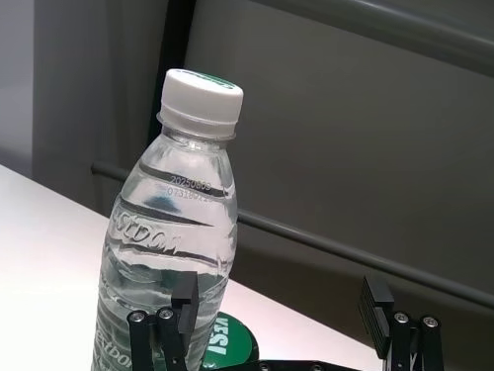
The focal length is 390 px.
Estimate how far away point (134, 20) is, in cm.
66.6
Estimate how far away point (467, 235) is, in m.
0.792
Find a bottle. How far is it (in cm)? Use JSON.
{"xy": [174, 214], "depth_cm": 15.9}
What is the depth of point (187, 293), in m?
0.155
